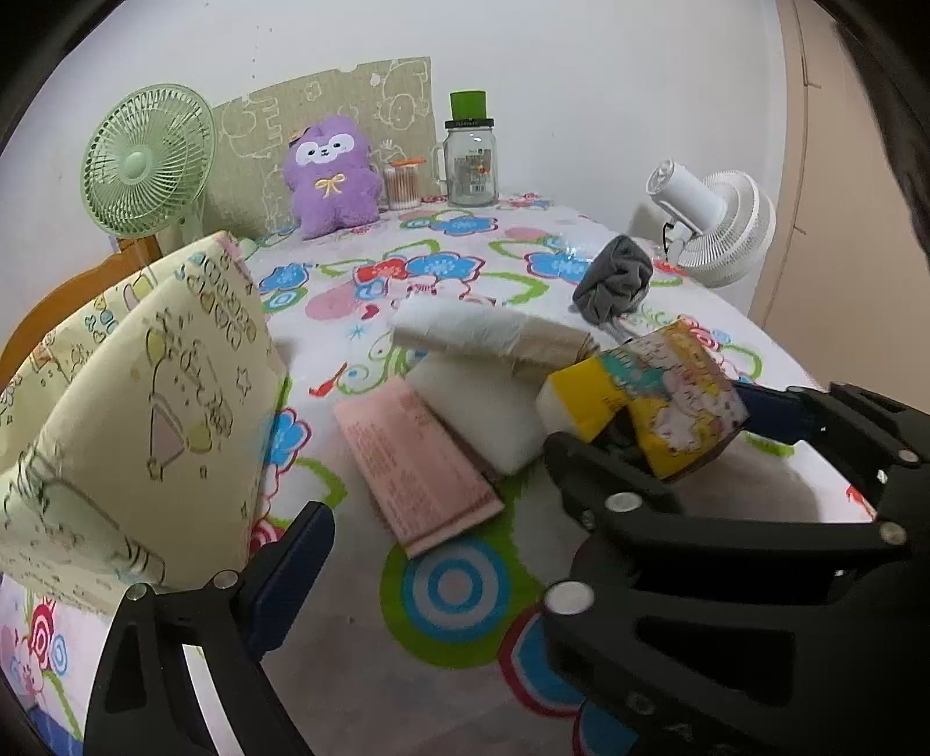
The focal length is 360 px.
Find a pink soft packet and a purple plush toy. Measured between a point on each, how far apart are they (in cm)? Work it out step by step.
Pink soft packet: pixel (428, 489), depth ~ 13.1 cm
Purple plush toy: pixel (334, 185), depth ~ 40.3 cm
Difference across the image ~ 37.9 cm
Depth difference = 40.3 - 13.1 = 27.2 cm
Total distance = sqrt(difference across the image**2 + depth difference**2) = sqrt(37.9**2 + 27.2**2) = 46.7 cm
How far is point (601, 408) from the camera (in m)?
0.104
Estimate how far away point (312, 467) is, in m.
0.148
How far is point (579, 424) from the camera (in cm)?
10.4
